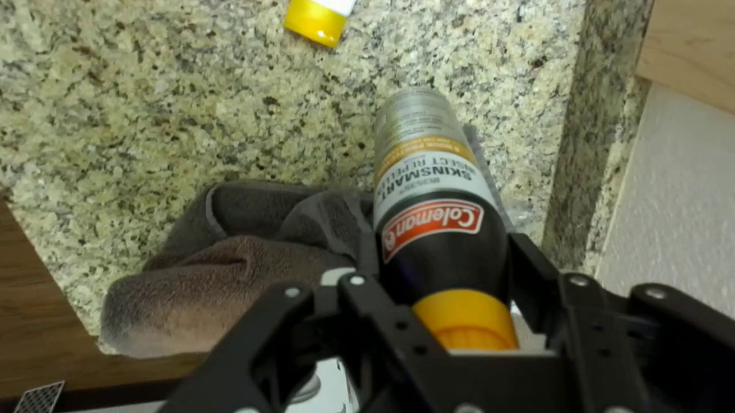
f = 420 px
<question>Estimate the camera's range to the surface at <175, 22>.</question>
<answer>32.8 cm</answer>
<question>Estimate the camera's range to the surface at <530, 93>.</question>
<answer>37.9 cm</answer>
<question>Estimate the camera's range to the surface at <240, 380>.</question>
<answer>8.4 cm</answer>
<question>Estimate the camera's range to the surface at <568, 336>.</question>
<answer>9.7 cm</answer>
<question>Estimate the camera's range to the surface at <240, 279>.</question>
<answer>33.6 cm</answer>
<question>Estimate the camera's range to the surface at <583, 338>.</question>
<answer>9.3 cm</answer>
